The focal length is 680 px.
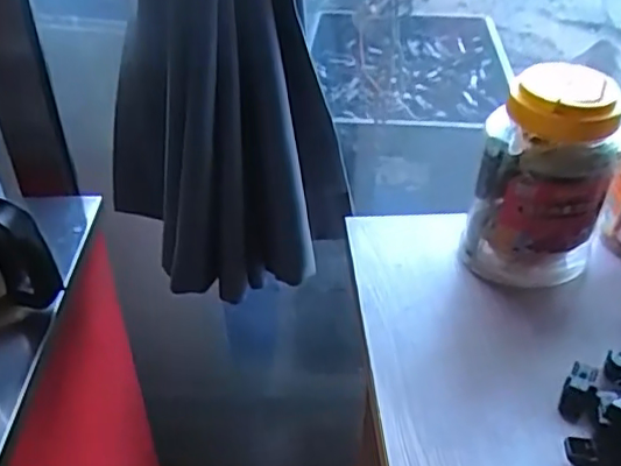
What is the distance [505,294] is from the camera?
0.59 metres

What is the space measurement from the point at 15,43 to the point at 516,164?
20.53 inches

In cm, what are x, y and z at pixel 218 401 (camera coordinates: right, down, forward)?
(-18.7, 34.4, 136.2)

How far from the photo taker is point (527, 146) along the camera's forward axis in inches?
21.43

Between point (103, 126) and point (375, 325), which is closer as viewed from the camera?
point (375, 325)

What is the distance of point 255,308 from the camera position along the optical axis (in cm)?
126.9

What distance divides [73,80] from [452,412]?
2.104 ft

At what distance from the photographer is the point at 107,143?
913mm

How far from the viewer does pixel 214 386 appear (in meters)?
1.35

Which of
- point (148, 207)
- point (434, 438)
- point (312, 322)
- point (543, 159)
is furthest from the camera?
point (312, 322)

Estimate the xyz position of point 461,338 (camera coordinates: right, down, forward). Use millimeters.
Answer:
(125, 88, 553)

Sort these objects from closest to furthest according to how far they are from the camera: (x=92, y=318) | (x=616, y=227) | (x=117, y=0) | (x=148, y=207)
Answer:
1. (x=616, y=227)
2. (x=148, y=207)
3. (x=92, y=318)
4. (x=117, y=0)

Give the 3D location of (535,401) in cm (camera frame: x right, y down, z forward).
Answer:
(16.7, 12.5, 49.1)

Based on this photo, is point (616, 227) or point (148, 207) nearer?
point (616, 227)

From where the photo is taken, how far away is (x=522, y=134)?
1.760 ft

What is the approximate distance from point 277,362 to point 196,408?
19.2 centimetres

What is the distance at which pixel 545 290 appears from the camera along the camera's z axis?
0.58m

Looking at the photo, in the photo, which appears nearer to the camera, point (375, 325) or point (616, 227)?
point (375, 325)

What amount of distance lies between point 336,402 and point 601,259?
2.862ft

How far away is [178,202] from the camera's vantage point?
0.68 m

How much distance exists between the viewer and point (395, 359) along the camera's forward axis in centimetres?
52.5

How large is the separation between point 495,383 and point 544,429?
0.05m

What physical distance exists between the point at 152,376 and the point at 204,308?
7.83 inches
